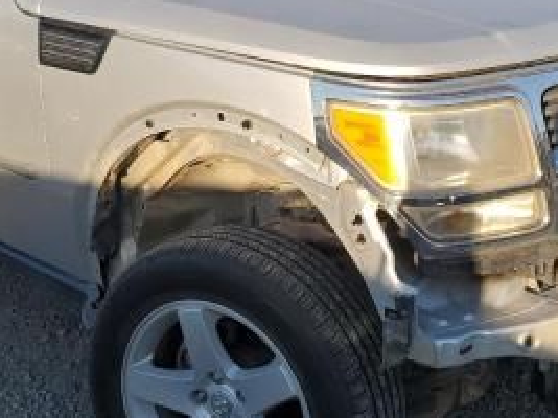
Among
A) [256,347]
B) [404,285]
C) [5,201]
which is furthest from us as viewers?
[5,201]

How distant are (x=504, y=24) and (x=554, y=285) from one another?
0.63m

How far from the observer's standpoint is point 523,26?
8.42ft

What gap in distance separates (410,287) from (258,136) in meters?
0.54

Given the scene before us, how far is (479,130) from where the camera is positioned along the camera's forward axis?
243 cm

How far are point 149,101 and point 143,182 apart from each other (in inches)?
13.4

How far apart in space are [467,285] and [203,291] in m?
0.65

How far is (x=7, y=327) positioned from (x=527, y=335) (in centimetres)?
258

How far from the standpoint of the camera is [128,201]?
321 cm

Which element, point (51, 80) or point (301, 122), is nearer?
point (301, 122)

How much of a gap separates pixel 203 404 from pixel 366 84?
3.31 feet

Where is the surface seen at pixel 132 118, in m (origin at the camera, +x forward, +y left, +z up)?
(2.93, 0.40, 0.25)

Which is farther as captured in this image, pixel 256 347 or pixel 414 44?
pixel 256 347

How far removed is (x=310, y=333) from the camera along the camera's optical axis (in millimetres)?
2497

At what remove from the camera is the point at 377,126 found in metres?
2.39

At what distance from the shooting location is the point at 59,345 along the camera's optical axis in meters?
4.19

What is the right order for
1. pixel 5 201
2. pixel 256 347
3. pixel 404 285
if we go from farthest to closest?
pixel 5 201, pixel 256 347, pixel 404 285

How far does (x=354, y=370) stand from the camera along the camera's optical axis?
2.49 metres

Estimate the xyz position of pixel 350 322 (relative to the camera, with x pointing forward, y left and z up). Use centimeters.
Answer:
(253, -17, -26)

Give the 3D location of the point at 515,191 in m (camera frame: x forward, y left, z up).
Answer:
(2.46, -0.54, 0.04)

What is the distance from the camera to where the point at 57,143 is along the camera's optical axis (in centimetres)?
322

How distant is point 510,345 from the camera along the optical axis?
2.41 m

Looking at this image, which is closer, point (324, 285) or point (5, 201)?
point (324, 285)
